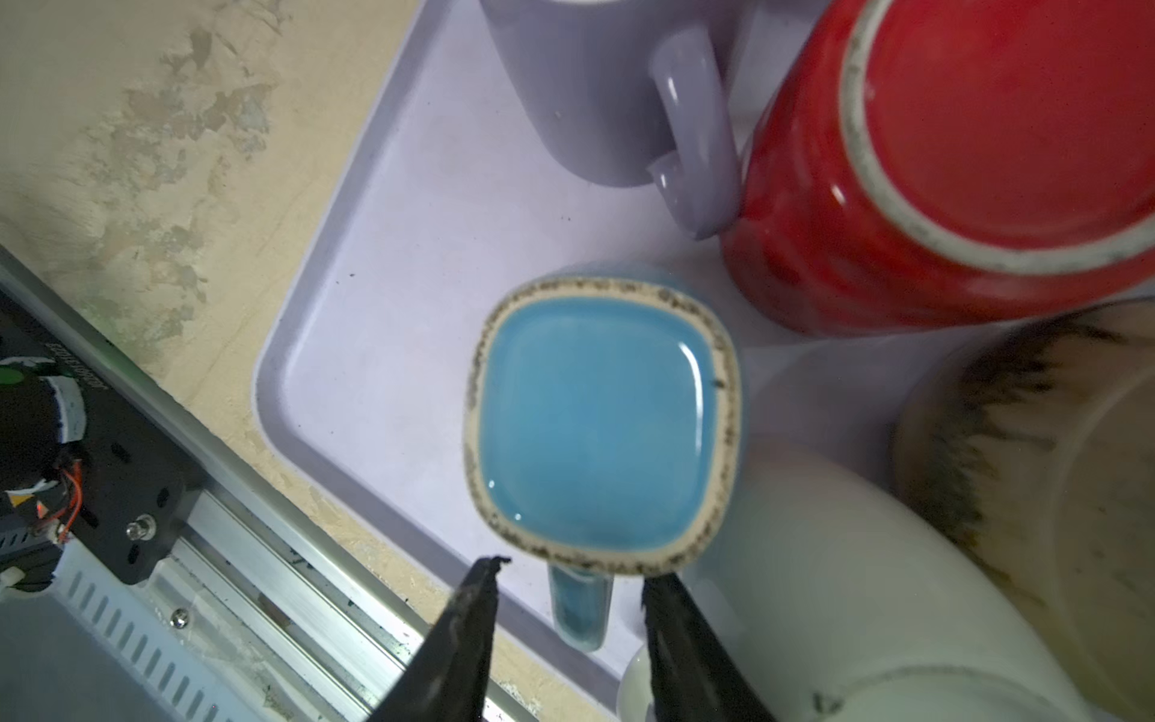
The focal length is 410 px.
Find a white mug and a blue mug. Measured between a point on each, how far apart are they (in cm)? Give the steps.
White mug: at (844, 563), depth ≈ 8.3 cm
Blue mug: at (600, 425), depth ≈ 7.4 cm
Offset across the image ≈ 5.8 cm
Depth offset = 8.3 - 7.4 = 0.9 cm
Distance = √(offset across the image² + depth offset²) = √(5.8² + 0.9²) = 5.9 cm
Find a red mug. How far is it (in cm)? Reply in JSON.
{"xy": [937, 157], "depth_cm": 7.9}
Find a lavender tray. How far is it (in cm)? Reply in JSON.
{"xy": [375, 281], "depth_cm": 19.5}
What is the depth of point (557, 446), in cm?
7.5
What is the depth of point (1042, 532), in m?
0.091
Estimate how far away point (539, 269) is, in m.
0.181
